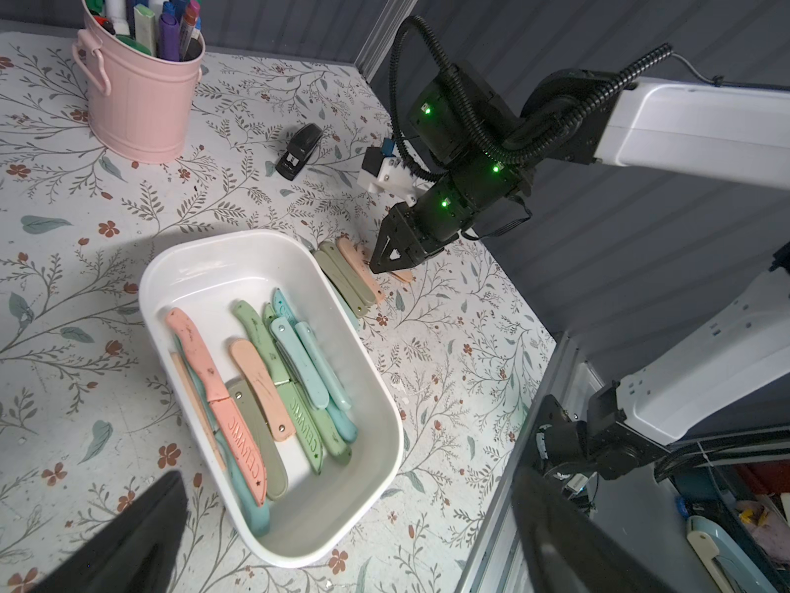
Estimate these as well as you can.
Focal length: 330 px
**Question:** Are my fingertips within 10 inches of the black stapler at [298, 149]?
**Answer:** No

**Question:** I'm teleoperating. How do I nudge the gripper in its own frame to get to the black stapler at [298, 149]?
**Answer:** Left by 2.6 inches; up by 2.0 inches; forward by 16.8 inches

